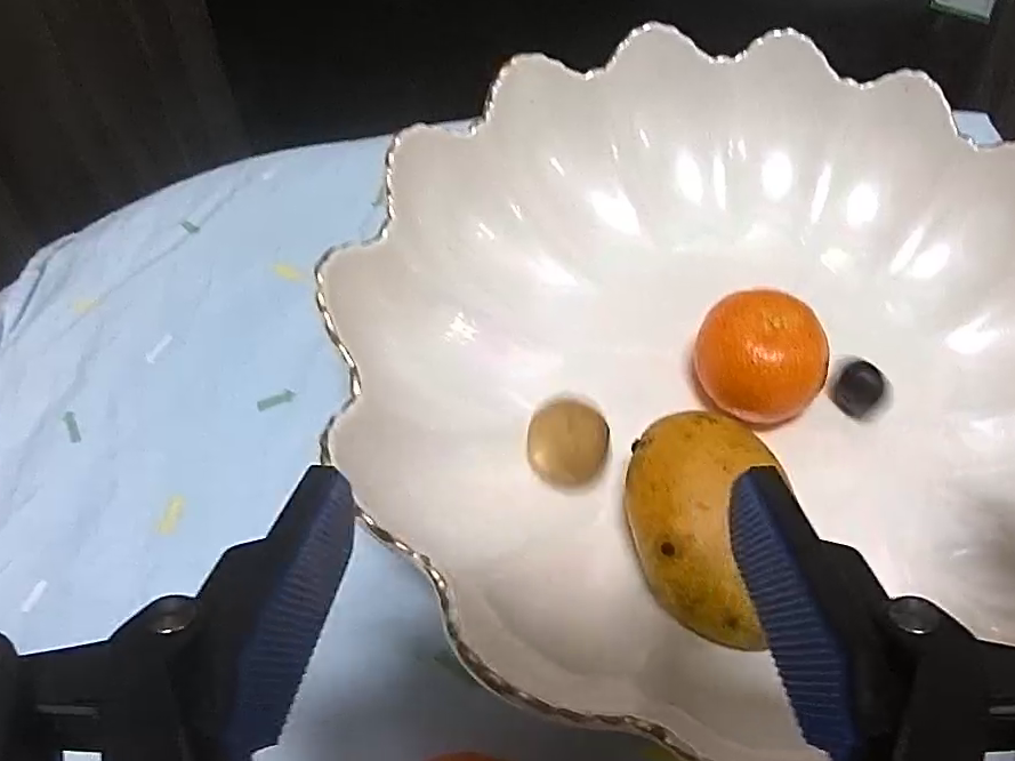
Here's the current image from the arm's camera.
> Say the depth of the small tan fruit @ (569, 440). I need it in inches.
Around 8 in.
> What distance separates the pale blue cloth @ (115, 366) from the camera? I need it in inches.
10 in or so.
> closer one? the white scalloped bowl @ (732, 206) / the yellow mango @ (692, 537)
The yellow mango is closer to the camera.
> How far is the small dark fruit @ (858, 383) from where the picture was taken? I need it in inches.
About 9 in.
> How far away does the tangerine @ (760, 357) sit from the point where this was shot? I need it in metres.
The tangerine @ (760, 357) sits about 0.21 m away.
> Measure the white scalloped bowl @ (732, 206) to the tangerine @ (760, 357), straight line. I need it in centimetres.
Roughly 10 cm in a straight line.
